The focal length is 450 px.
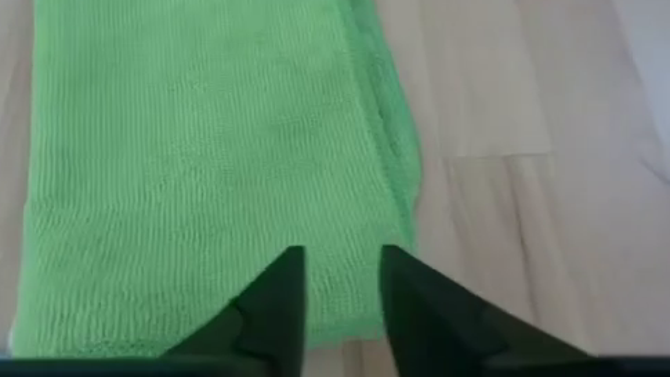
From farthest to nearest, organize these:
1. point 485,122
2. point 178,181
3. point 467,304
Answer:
point 485,122
point 178,181
point 467,304

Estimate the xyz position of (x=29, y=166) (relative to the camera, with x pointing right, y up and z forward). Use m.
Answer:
(-0.126, 0.009, 0.174)

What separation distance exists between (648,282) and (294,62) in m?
0.167

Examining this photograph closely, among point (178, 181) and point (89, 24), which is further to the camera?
point (89, 24)

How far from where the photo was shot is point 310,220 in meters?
0.172

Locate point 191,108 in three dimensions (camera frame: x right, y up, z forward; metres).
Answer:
(-0.062, 0.034, 0.188)

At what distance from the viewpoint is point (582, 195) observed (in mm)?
188

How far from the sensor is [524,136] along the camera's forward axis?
196 mm

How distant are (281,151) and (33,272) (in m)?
0.105

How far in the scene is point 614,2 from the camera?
22.4 centimetres

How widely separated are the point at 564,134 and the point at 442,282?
0.466ft

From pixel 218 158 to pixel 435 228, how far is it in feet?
0.299

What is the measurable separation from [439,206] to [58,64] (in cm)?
17.7

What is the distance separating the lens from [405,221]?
17.6 cm

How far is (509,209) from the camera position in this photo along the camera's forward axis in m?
0.184

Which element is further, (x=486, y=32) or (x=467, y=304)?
(x=486, y=32)

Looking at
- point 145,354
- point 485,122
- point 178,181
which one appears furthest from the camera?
point 485,122

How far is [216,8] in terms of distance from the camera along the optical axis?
0.683 feet

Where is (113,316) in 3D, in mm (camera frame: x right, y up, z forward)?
(-80, -47, 156)

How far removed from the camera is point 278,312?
0.070m

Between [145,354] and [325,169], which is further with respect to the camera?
[325,169]

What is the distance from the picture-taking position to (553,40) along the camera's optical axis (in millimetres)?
214

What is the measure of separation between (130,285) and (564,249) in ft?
0.547
